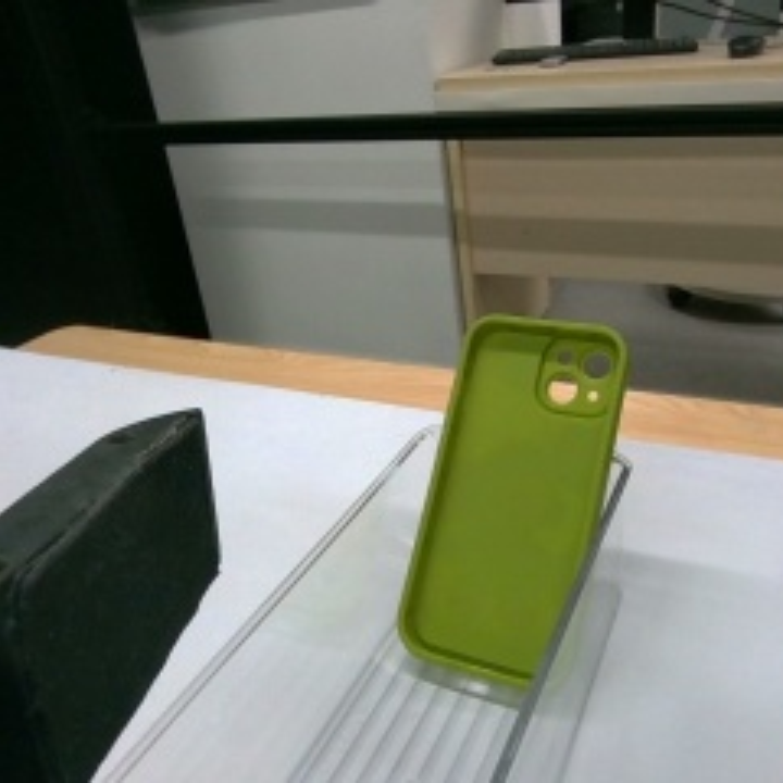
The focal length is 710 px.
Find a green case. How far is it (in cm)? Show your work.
Position in the image: (523, 451)
Edge pixels: (474, 672), (557, 323)
Size in pixels = √((557 − 474)² + (672 − 323)²) = 359 px
Physical size ≈ 15.1 cm
Distance from the camera = focal length × physical size ÷ size in pixels = 710 × 15.1 ÷ 359 = 29.9 cm
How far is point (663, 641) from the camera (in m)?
0.30
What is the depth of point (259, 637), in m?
0.23
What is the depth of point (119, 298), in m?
1.58
